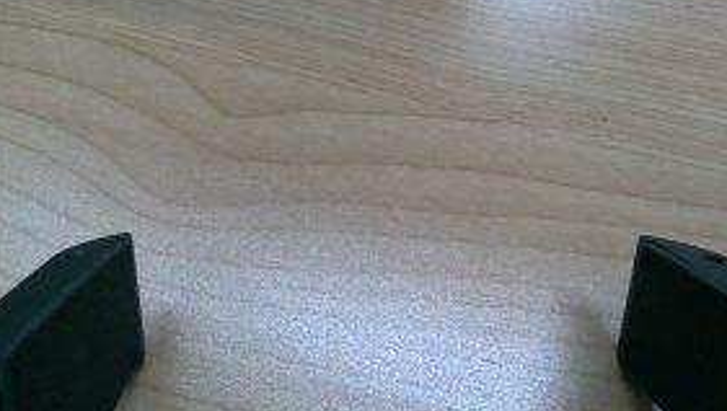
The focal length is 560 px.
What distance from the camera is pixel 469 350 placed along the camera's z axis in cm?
10.2

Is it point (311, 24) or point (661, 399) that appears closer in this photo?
point (661, 399)

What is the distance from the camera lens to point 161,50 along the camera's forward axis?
0.135 m

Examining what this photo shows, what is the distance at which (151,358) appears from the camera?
98 mm

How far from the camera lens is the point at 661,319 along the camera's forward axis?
3.19 inches

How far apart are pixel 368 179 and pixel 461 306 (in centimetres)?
3.3

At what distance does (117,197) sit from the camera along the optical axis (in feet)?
0.373

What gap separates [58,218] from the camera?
0.111 metres

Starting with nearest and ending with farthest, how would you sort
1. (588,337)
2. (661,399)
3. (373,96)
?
1. (661,399)
2. (588,337)
3. (373,96)

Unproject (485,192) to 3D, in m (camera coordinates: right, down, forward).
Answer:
(0.025, -0.003, 0.120)

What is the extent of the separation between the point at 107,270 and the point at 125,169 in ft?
0.158

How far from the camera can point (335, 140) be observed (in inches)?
4.88

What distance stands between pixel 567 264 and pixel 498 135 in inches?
1.29

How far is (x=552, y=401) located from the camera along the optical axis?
0.323ft

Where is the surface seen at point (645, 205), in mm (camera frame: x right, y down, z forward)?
(59, 0, 121)

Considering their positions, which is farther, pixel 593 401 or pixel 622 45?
pixel 622 45

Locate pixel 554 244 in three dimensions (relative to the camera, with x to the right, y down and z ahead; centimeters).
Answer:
(3.8, 0.8, 11.5)

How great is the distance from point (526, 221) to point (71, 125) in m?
0.101

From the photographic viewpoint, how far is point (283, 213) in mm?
114

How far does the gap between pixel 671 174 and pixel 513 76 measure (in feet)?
0.133

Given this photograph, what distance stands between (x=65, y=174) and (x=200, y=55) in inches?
1.66

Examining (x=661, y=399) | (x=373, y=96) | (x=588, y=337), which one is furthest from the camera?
(x=373, y=96)

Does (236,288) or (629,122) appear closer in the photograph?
(236,288)
